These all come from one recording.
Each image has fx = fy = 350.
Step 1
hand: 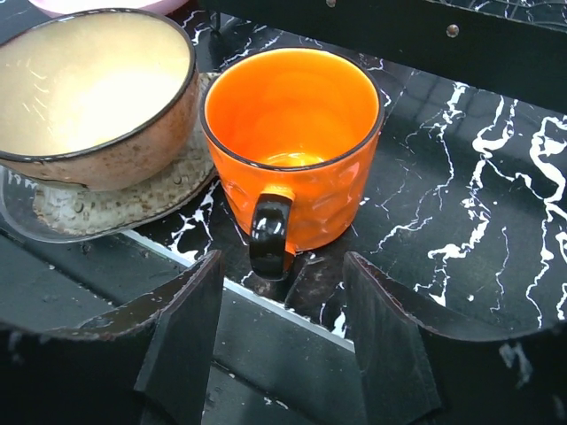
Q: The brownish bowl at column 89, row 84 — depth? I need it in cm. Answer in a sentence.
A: The distance from the camera to the brownish bowl at column 89, row 84 is 24.2cm.
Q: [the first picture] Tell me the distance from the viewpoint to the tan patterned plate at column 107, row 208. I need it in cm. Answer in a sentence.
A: Seen from the camera, the tan patterned plate at column 107, row 208 lies at a depth of 22.9cm.
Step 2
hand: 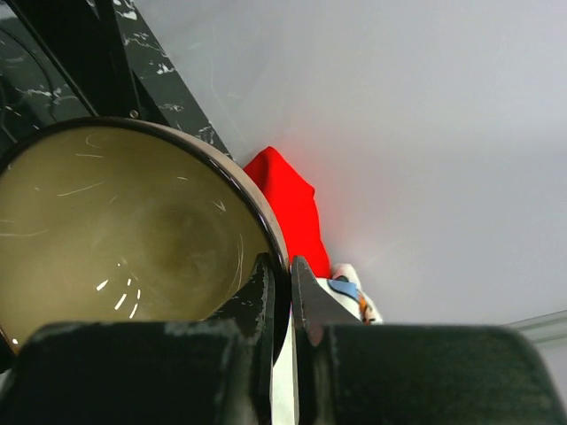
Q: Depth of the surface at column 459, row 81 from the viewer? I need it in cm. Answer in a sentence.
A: In this image, the depth of the surface at column 459, row 81 is roughly 37.5cm.
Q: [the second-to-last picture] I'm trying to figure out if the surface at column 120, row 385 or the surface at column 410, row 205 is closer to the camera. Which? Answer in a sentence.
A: Out of the surface at column 120, row 385 and the surface at column 410, row 205, closest to the camera is the surface at column 120, row 385.
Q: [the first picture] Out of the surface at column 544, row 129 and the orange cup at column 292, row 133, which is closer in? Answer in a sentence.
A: In the comparison between the surface at column 544, row 129 and the orange cup at column 292, row 133, the closer to the camera is the orange cup at column 292, row 133.
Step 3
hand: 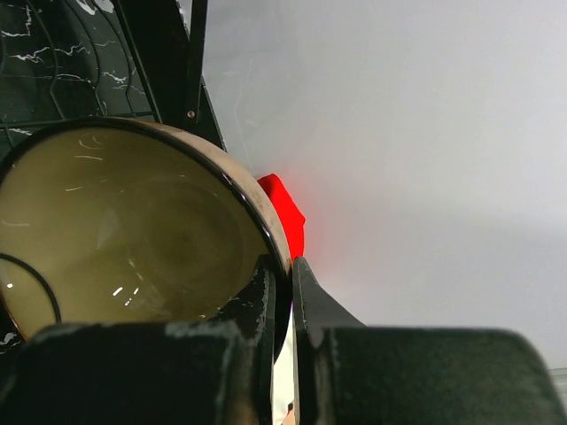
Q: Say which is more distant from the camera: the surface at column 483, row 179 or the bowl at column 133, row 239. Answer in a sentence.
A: Of the pair the surface at column 483, row 179 and the bowl at column 133, row 239, the one farther out is the surface at column 483, row 179.
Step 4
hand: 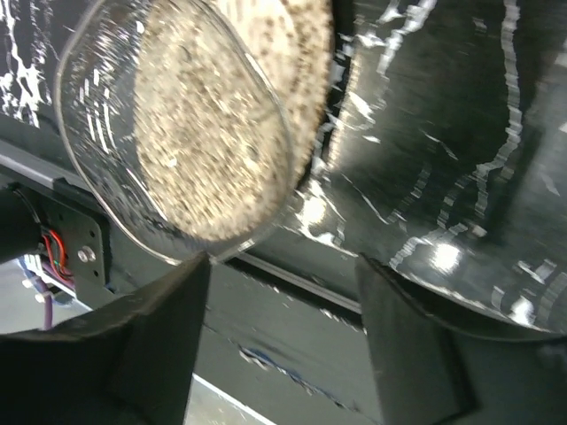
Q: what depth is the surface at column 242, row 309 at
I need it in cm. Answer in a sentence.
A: The photo places the surface at column 242, row 309 at a depth of 24.3cm.
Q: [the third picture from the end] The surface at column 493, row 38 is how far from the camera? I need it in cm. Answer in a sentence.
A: Seen from the camera, the surface at column 493, row 38 lies at a depth of 35.1cm.
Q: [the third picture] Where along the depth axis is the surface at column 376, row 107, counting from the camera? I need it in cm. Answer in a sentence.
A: The surface at column 376, row 107 appears at a camera distance of 44.9cm.
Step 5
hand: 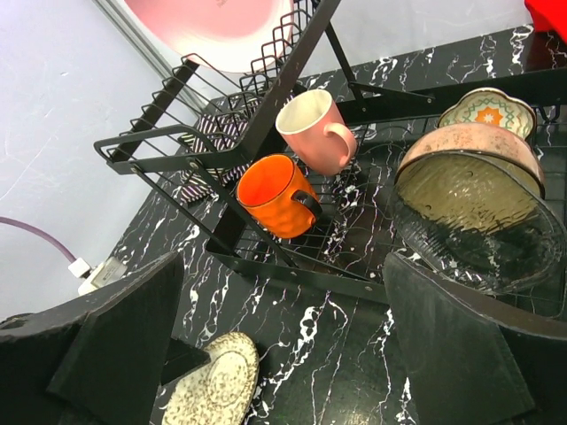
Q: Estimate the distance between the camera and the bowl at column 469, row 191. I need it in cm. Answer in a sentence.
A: The camera sees the bowl at column 469, row 191 at a depth of 32.3cm.
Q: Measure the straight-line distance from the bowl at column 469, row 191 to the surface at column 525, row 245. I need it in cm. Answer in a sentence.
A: distance from the bowl at column 469, row 191 to the surface at column 525, row 245 is roughly 9.3cm
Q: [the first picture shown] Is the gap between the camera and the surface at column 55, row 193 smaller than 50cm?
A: yes
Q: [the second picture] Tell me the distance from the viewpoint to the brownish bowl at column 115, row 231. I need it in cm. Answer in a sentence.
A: The distance between the lens and the brownish bowl at column 115, row 231 is 16.8cm.
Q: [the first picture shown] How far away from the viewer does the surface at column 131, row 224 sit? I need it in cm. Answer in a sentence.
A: Judging by eye, the surface at column 131, row 224 is 20.8cm from the camera.
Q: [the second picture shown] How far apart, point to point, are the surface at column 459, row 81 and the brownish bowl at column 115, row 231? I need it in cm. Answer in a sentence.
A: As the crow flies, the surface at column 459, row 81 to the brownish bowl at column 115, row 231 is 37.5cm.
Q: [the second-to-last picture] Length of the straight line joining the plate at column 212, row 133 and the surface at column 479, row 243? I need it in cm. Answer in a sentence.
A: The direct distance between the plate at column 212, row 133 and the surface at column 479, row 243 works out to 15.0cm.
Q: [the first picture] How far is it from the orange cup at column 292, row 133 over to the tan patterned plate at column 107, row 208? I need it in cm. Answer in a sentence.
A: Measured point to point, the orange cup at column 292, row 133 and the tan patterned plate at column 107, row 208 are 13.3cm apart.
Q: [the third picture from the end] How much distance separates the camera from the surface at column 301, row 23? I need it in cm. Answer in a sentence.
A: From where the picture was taken, the surface at column 301, row 23 is about 43.1cm away.
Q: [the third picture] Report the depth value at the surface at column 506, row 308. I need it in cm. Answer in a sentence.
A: The range from the camera to the surface at column 506, row 308 is 51.2cm.
